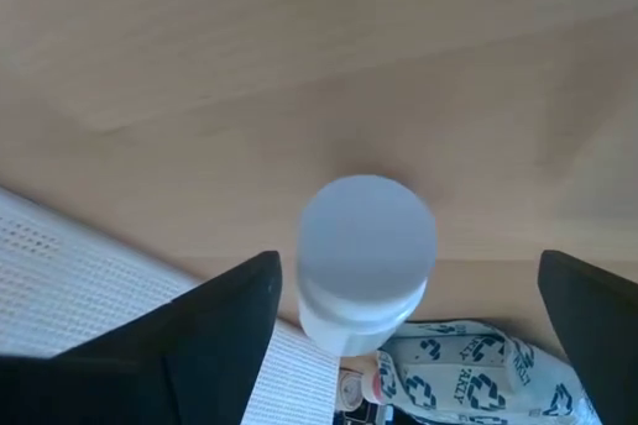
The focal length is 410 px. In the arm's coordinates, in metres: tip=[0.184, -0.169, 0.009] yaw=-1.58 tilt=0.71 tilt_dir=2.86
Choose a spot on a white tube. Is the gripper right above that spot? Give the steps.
White tube: at (366, 258)
Going straight down, the gripper lands at: (416, 273)
Offset right in the picture ≈ -0.013 m
Offset up in the picture ≈ 0.007 m
Picture right, in the arm's axes = (cos(yaw), sin(yaw)) = (cos(-1.58), sin(-1.58)) = (-0.009, -1.000)
Picture up, in the arm's axes = (-sin(yaw), cos(yaw)) = (1.000, -0.009)
Move = offset right × picture right + offset up × picture up = -0.013 × (-0.009, -1.000) + 0.007 × (1.000, -0.009) = (0.007, 0.013) m
Target = tip + move = (0.184, -0.169) + (0.007, 0.013) = (0.191, -0.156) m
Length of the move = √(0.007² + 0.013²) = 0.015 m
Lined up (within 0.02 m)? 0.015 < 0.02, so yes
